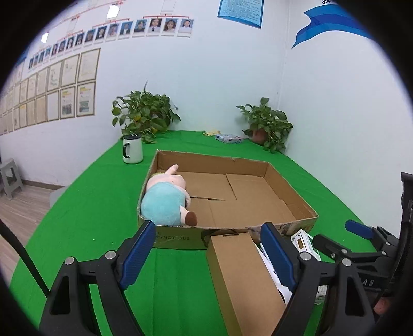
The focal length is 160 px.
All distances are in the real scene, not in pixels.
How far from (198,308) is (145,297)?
0.281ft

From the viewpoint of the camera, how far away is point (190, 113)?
3.727 ft

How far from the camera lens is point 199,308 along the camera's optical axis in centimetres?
18.5

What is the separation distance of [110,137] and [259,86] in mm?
1294

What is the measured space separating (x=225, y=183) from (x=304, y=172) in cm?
59.4

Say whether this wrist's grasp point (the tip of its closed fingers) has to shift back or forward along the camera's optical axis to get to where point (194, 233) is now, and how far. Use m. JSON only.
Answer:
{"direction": "forward", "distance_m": 0.131}

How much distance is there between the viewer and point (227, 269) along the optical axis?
0.206 metres

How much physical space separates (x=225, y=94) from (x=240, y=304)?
1.239m

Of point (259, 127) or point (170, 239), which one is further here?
point (259, 127)

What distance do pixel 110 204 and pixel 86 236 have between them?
12.4cm

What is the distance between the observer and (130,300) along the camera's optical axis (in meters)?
0.172

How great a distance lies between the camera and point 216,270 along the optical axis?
0.223 m

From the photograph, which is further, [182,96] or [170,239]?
[182,96]

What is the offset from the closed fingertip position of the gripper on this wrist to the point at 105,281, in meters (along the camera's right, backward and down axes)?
(-0.046, 0.081, 0.012)

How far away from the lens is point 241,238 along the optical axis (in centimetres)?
26.6

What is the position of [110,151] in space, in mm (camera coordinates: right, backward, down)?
(-476, -665, -131)

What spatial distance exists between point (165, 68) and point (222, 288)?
4.186 ft

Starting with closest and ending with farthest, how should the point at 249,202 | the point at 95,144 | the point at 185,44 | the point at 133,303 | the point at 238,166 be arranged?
the point at 133,303 < the point at 249,202 < the point at 238,166 < the point at 185,44 < the point at 95,144

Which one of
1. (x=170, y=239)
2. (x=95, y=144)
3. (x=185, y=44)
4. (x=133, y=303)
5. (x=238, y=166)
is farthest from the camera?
(x=95, y=144)

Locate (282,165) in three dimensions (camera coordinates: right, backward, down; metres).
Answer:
(0.431, -0.834, -0.073)

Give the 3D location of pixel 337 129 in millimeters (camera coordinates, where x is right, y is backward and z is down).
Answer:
(692, -606, -261)

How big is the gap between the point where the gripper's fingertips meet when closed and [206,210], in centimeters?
27.7

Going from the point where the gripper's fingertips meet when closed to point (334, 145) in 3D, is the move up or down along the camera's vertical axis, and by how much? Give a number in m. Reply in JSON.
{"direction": "up", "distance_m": 0.213}

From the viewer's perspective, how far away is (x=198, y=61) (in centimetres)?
93.8

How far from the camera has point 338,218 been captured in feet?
1.435

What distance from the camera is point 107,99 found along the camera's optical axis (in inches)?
38.61

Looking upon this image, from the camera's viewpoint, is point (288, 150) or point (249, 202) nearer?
point (249, 202)
